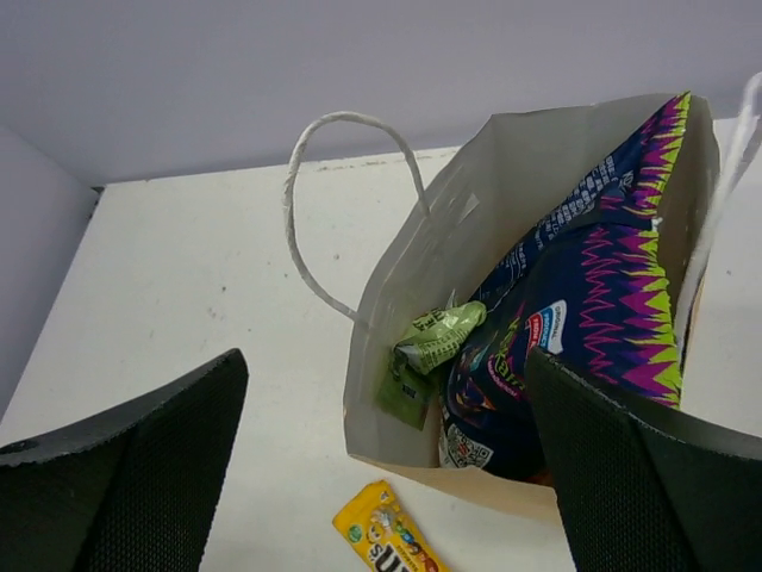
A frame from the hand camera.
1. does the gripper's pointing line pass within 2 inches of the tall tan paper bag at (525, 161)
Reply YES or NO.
NO
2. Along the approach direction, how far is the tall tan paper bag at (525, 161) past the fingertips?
Roughly 16.3 centimeters
